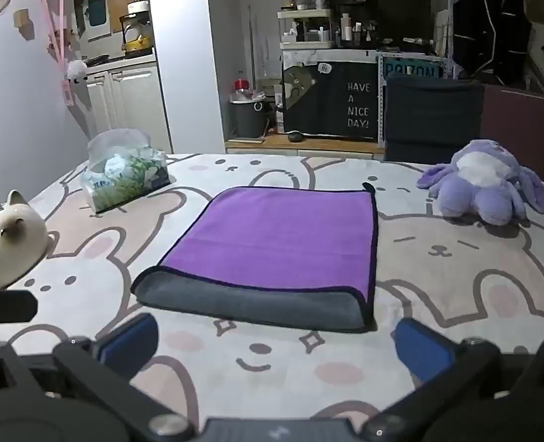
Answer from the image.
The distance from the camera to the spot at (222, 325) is 41 cm.
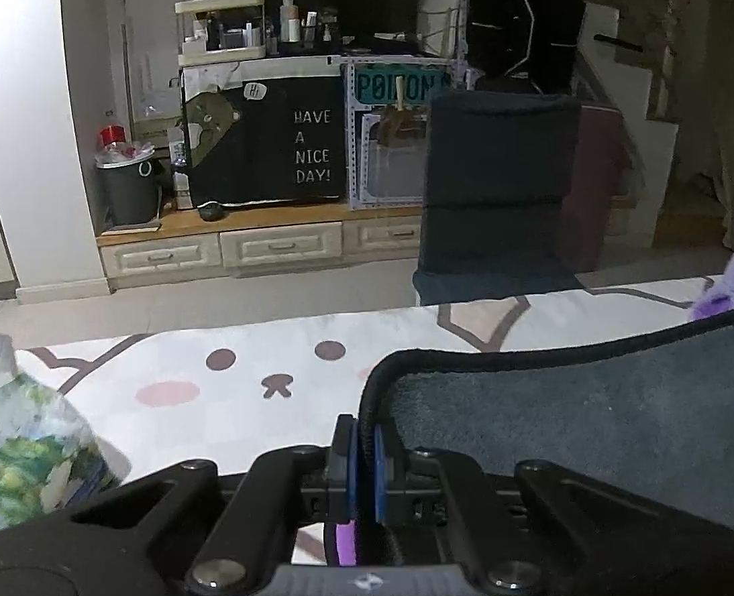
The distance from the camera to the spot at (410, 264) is 208 cm.
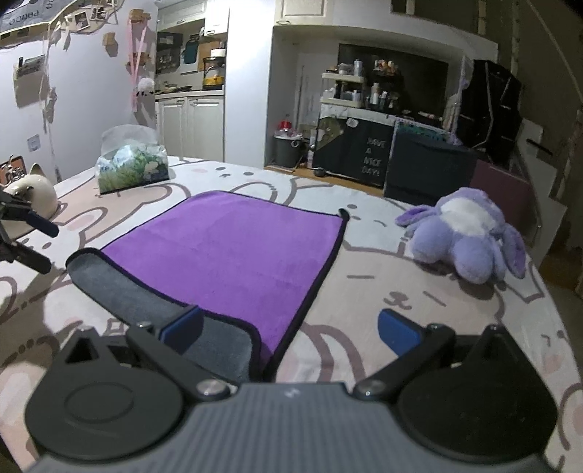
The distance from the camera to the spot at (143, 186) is 54 cm.
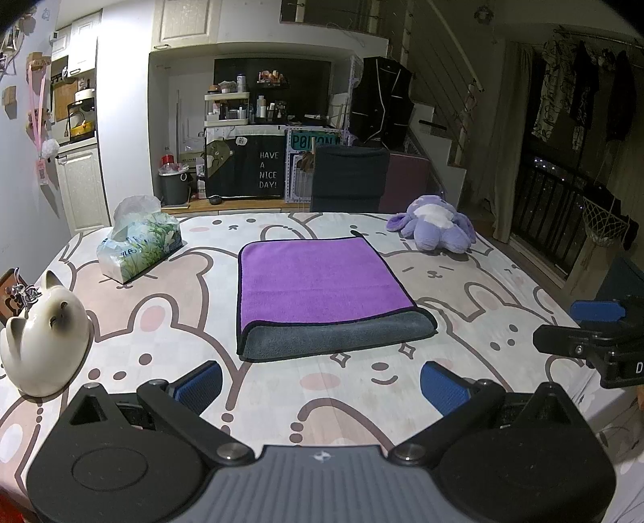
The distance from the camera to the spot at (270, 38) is 143 cm.
